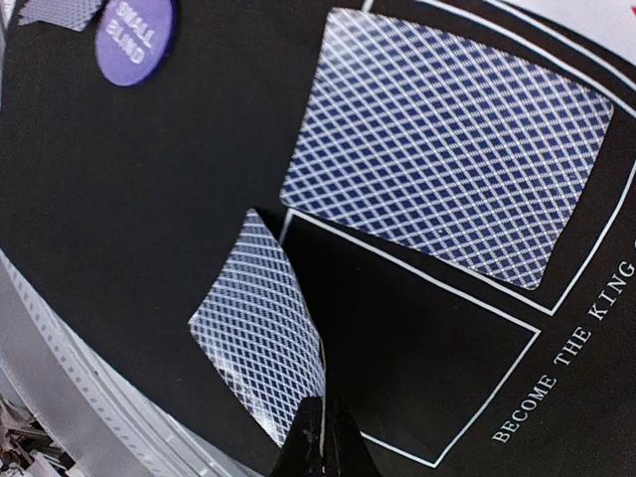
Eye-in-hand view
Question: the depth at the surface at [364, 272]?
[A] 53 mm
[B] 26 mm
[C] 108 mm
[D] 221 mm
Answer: C

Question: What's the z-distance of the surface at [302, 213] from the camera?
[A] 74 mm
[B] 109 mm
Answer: B

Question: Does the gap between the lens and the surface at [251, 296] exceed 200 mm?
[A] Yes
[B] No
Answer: B

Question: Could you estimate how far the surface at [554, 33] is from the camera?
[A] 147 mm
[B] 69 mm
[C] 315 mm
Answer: B

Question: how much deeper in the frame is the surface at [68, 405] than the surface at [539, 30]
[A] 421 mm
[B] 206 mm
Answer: B

